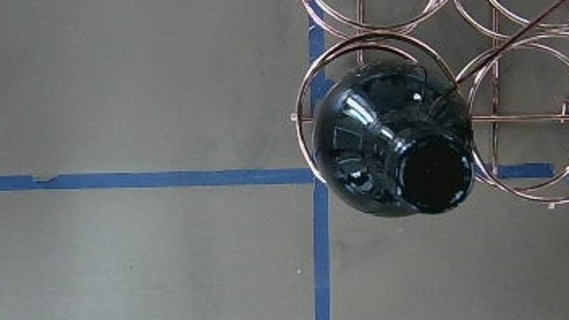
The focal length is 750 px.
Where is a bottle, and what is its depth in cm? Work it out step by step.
Pixel: (374, 113)
Edge pixels: (389, 62), (395, 215)
Apparent span = sqrt((395 - 389)^2 + (215 - 62)^2) = 153 px
True span ≈ 6.9 cm
Depth = focal length * true span / apparent span = 750 * 6.9 / 153 = 33.8 cm
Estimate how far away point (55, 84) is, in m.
0.489
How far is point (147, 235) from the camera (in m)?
0.495
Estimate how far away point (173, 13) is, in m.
0.485
